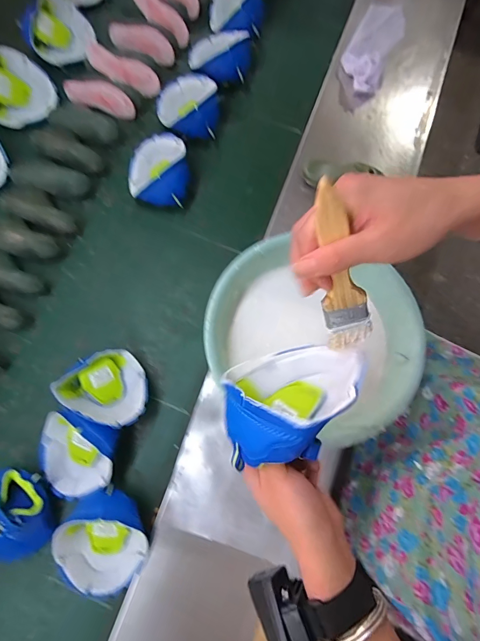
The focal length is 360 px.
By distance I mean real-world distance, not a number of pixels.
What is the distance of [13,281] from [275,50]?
0.733 m

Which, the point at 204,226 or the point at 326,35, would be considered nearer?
the point at 204,226

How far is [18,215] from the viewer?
658 mm

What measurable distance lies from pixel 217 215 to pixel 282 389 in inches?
17.95

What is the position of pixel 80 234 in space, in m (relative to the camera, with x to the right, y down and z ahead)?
(-0.303, -0.163, 0.681)

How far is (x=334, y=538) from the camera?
28.8 cm

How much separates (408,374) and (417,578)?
0.248 meters

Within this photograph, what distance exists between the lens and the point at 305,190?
0.705m

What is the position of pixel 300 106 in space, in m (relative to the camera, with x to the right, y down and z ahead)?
(0.131, -0.468, 0.782)

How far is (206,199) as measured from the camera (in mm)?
719

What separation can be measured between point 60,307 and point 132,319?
129 millimetres

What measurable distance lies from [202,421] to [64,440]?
0.225m

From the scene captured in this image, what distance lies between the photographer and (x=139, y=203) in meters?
0.708

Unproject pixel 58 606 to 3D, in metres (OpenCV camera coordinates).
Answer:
(-0.280, 0.441, 0.552)

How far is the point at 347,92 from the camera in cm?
77.4

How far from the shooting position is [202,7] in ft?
2.571

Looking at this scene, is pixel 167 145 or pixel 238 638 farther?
pixel 167 145

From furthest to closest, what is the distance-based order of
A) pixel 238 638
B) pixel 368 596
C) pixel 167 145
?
pixel 167 145 > pixel 238 638 > pixel 368 596

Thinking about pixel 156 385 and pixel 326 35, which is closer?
pixel 156 385

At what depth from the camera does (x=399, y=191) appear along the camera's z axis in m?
0.239

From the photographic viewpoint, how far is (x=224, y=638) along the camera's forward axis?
20.72 inches

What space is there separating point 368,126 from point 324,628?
84.1cm

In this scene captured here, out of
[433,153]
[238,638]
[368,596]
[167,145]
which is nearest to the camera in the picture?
[368,596]
